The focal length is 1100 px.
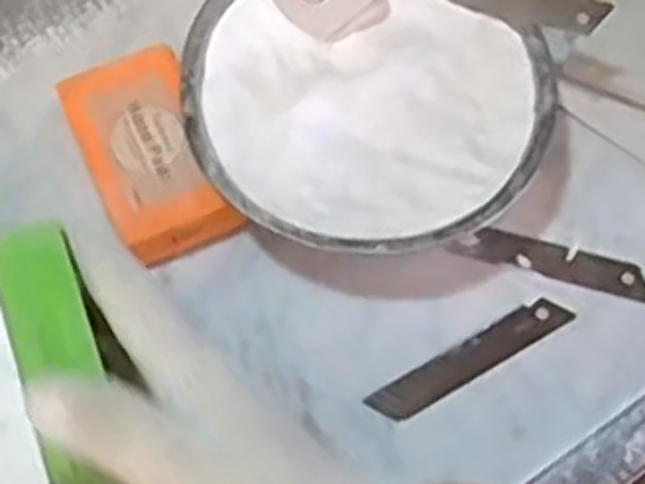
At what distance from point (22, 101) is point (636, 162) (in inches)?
11.91

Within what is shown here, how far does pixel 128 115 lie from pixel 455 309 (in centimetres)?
17.6

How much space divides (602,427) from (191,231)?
202 millimetres

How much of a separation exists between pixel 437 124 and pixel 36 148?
0.192 meters

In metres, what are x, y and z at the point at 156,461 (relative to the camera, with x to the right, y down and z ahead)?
(-0.055, 0.072, 0.358)

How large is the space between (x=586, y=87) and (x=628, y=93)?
19 mm

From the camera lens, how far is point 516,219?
52.8 centimetres

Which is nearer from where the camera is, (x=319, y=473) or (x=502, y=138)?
(x=319, y=473)

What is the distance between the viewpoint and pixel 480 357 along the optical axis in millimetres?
499

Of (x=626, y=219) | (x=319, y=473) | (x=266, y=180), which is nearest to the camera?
(x=319, y=473)

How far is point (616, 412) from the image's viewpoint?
0.500 meters

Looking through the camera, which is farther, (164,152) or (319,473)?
(164,152)

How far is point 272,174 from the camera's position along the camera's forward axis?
0.481m

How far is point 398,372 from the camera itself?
1.625ft

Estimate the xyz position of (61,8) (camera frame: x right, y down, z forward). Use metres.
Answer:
(-0.138, -0.124, 0.573)

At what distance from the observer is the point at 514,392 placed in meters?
0.491

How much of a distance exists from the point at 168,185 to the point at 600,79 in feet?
0.708

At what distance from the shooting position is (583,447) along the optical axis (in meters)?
0.496

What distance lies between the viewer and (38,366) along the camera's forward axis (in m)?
0.372

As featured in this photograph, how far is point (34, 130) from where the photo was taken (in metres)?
0.531

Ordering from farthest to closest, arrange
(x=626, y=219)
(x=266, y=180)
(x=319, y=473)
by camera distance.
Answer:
(x=626, y=219)
(x=266, y=180)
(x=319, y=473)

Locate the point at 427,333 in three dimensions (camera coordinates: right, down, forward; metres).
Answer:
(0.047, 0.041, 0.504)

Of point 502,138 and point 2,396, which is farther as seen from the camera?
point 502,138
